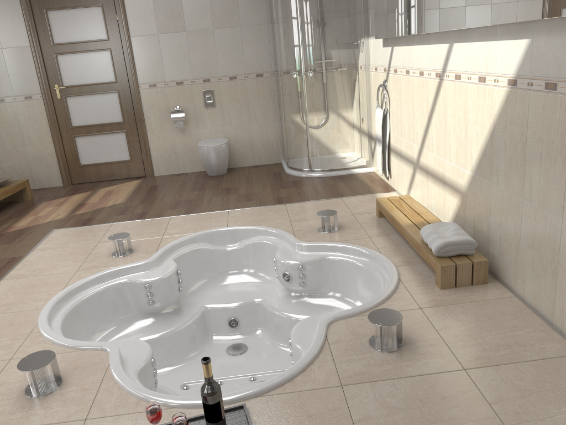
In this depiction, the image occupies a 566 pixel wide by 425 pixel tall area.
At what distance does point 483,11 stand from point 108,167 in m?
4.60

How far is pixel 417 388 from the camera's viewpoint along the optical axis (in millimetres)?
1885

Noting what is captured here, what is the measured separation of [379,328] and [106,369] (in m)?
1.22

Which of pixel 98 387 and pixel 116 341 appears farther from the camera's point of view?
pixel 116 341

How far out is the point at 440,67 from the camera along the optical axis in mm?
3123

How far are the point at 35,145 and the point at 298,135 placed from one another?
3040 millimetres

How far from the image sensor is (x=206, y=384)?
5.46 ft

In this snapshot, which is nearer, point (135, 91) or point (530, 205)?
point (530, 205)

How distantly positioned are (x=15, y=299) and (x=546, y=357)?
2863 mm

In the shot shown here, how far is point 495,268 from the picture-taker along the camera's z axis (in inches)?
106

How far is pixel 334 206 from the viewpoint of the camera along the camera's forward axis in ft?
13.5

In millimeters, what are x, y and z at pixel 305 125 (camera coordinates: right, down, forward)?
(230, -887, 5026)

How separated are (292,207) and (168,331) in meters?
1.52

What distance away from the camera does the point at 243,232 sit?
3.78 metres

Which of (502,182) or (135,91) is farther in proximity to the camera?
(135,91)

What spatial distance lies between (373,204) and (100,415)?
276cm

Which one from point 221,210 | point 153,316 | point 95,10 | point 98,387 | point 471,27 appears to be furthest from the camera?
point 95,10

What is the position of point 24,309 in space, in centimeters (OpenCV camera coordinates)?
(-149, 56, 282)

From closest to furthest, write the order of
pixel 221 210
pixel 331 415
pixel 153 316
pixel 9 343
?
pixel 331 415 < pixel 9 343 < pixel 153 316 < pixel 221 210

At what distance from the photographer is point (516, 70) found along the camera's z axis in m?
2.27

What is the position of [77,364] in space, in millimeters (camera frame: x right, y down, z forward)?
(-939, 696, 2241)

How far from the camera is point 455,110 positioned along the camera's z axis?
117 inches

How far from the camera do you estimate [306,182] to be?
495cm
